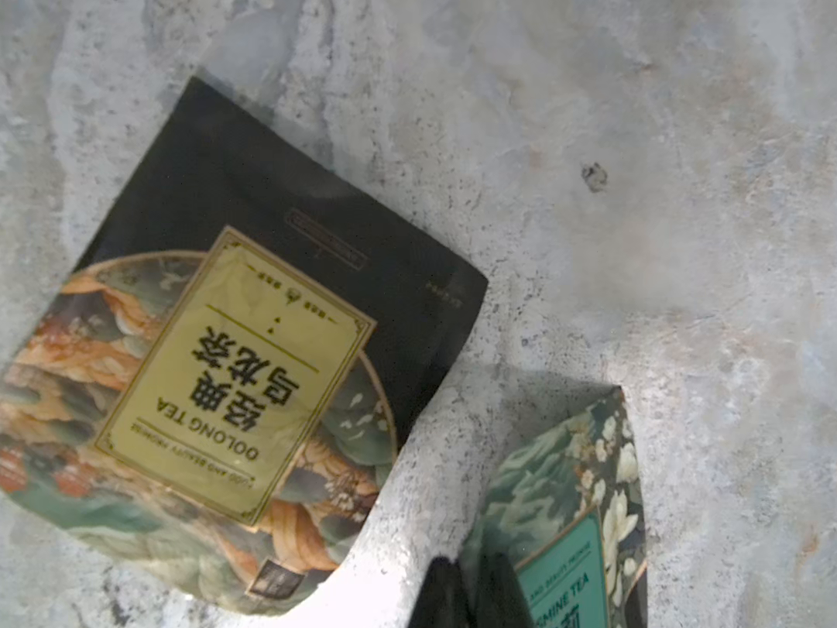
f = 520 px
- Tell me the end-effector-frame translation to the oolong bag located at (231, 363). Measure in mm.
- Left by 49 mm, then up by 24 mm, then forward by 30 mm.
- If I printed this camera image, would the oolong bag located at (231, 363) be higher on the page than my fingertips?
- Yes.
